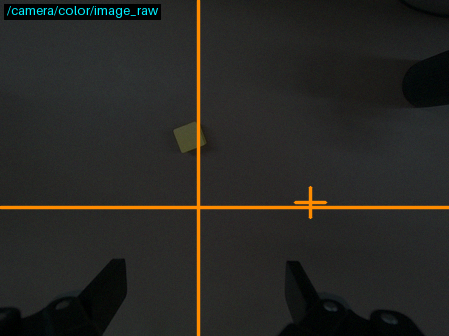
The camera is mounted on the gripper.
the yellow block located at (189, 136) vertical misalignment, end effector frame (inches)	up 3
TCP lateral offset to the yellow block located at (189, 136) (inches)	left 2
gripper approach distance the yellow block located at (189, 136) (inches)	15
